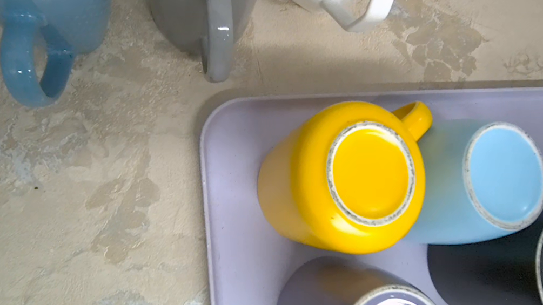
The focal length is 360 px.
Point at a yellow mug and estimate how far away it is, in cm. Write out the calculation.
Location: (341, 181)
Edges: (335, 250), (349, 101)
Size in the image = sqrt((349 - 335)**2 + (250 - 101)**2) = 150 px
Real size ~ 7.6 cm
Distance from the camera = focal length * real size / size in the image = 360 * 7.6 / 150 = 18.2 cm
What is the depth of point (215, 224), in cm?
26.4
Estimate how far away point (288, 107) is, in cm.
29.1
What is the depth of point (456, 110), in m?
0.328
